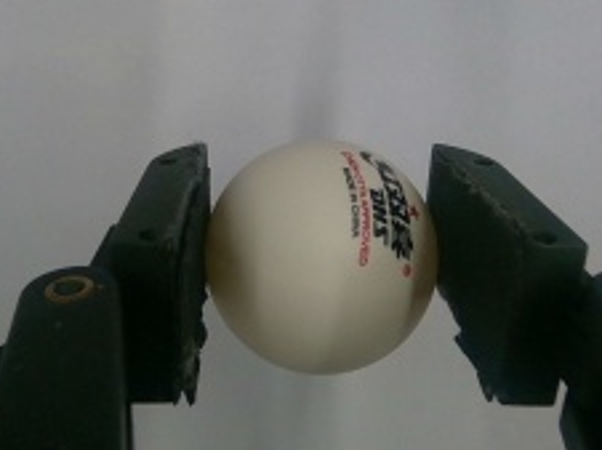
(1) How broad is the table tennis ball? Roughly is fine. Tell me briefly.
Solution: Edge to edge, the table tennis ball spans 3 cm.
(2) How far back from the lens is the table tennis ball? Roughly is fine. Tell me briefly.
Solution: The depth of the table tennis ball is 7 cm.
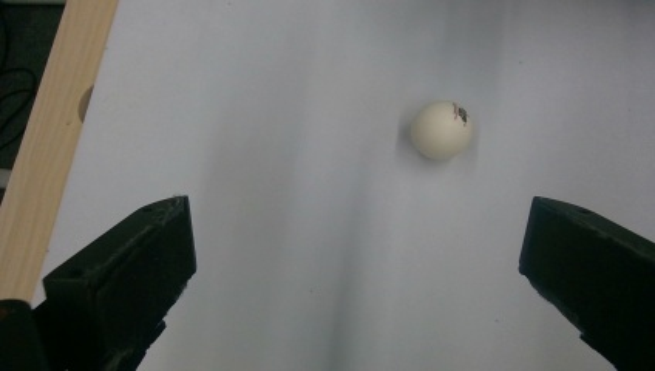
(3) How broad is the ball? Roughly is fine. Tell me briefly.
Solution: Edge to edge, the ball spans 4 cm.
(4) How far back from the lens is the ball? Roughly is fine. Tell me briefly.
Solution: The depth of the ball is 22 cm.
